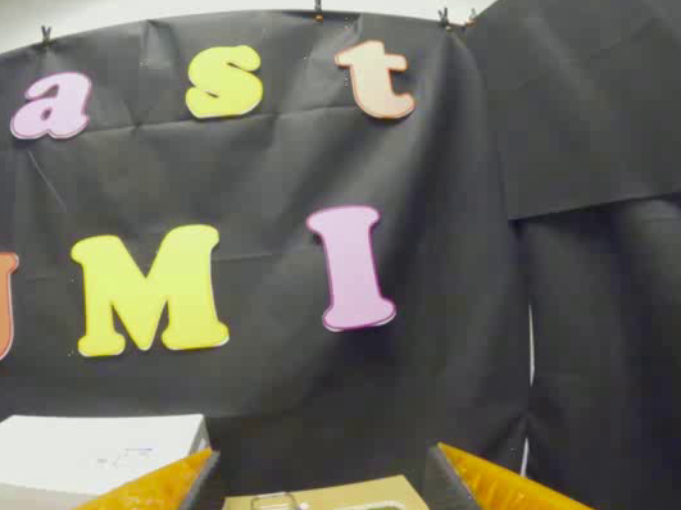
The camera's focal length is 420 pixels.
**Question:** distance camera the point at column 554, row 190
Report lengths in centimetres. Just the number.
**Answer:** 88.1

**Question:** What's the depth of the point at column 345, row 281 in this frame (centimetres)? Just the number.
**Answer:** 95.2

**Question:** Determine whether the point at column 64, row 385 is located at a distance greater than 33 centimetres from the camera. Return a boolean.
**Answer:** True

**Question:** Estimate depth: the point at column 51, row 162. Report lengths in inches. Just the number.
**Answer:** 32.6

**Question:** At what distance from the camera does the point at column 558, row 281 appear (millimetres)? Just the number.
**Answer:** 891

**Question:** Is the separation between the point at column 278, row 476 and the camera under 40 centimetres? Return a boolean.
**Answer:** False

